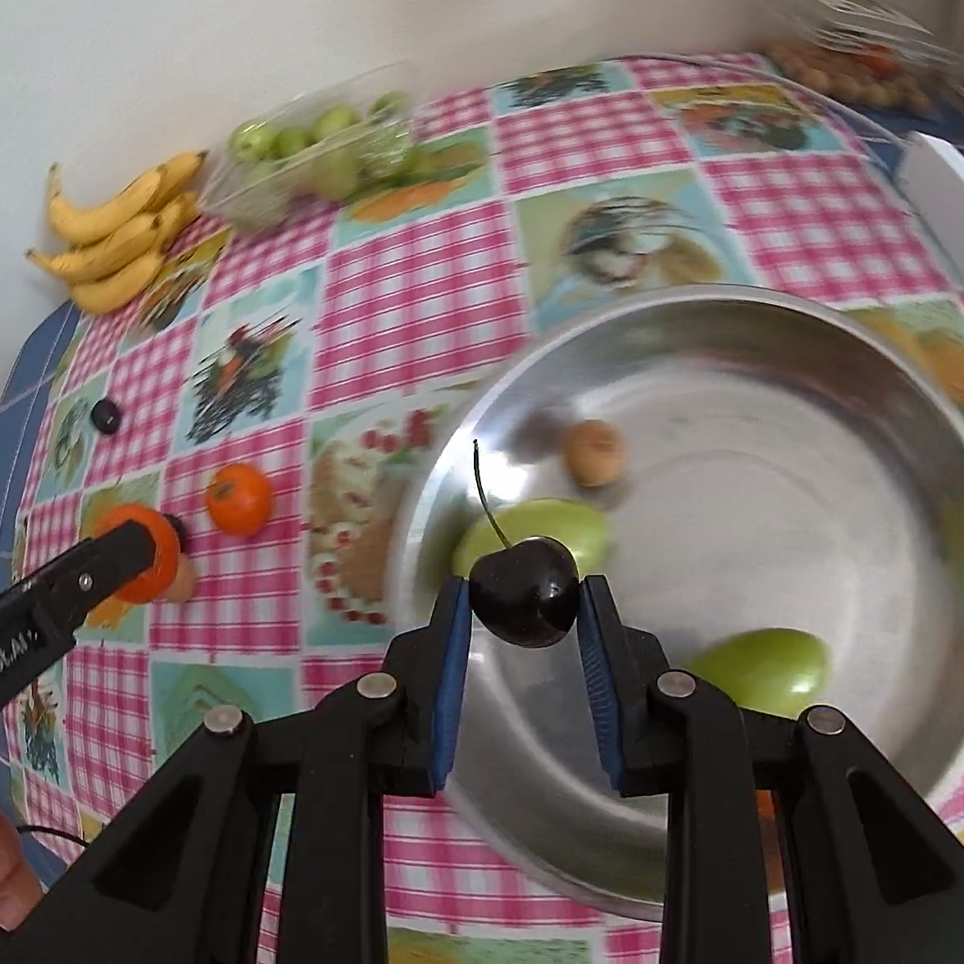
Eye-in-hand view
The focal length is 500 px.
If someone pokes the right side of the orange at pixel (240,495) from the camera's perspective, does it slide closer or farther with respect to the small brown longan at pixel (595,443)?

farther

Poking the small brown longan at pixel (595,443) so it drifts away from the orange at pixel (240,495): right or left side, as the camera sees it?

left

